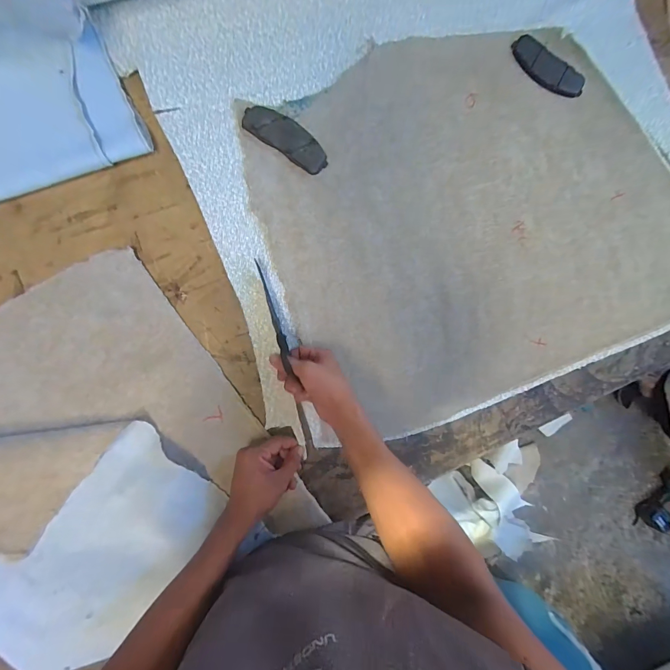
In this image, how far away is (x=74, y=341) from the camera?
0.496 metres

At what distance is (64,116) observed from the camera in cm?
52.3

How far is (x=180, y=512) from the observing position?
48.1cm

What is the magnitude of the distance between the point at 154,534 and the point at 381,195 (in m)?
0.628

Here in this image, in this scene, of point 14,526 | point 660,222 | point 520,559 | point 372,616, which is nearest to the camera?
point 372,616

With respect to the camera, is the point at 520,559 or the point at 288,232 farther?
the point at 520,559

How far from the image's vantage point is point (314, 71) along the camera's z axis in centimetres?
55.9

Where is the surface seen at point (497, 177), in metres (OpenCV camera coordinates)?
(0.288, -0.280, 0.589)

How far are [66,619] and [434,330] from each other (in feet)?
2.252

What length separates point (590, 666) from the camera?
1011mm

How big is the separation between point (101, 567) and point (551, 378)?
2.542 feet

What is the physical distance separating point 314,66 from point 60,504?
79.4 cm

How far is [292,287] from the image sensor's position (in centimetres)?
52.9

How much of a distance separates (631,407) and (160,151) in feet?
6.889

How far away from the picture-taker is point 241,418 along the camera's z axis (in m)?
0.517

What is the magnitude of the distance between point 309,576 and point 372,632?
92mm

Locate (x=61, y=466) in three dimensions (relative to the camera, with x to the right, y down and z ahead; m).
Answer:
(-0.390, 0.188, 0.473)

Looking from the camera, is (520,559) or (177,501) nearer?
(177,501)

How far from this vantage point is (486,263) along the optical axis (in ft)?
1.902

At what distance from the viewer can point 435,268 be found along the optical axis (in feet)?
1.857

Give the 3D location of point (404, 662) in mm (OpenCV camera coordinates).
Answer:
(46, 216, 219)

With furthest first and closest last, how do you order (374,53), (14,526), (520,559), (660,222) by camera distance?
(520,559) > (660,222) > (374,53) > (14,526)
